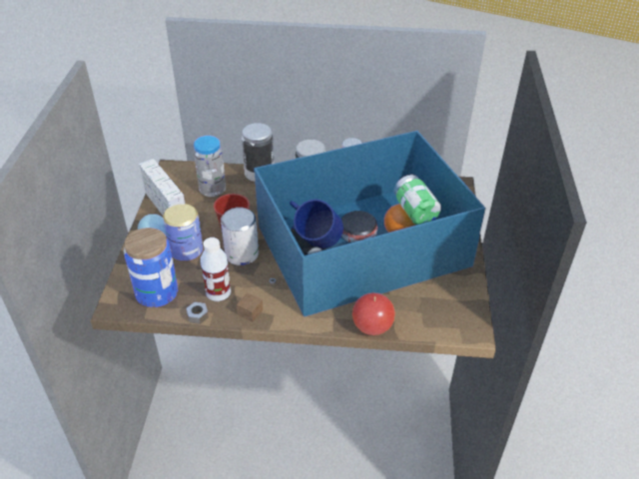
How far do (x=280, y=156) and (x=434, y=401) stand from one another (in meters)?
1.003

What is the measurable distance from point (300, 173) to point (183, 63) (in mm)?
581

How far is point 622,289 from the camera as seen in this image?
2.748 meters

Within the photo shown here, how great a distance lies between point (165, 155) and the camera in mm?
3398

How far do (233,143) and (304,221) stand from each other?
673 mm

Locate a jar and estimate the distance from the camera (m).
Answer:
(257, 148), 1.653 m

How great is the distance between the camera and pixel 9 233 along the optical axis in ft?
4.373

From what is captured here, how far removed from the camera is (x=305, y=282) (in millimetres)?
1339

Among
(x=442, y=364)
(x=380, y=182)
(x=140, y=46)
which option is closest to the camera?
(x=380, y=182)

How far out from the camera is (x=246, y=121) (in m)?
1.998

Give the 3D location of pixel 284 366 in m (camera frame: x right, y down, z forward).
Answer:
(-0.127, 0.457, 2.465)

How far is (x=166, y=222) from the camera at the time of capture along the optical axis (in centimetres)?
145.7

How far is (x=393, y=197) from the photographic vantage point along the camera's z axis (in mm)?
1686

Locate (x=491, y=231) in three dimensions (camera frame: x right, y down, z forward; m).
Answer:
(0.450, -0.022, 1.792)

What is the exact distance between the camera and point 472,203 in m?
1.438

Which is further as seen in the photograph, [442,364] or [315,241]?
[442,364]

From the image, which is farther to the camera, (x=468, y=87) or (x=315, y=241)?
(x=468, y=87)

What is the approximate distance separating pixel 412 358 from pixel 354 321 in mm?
1203
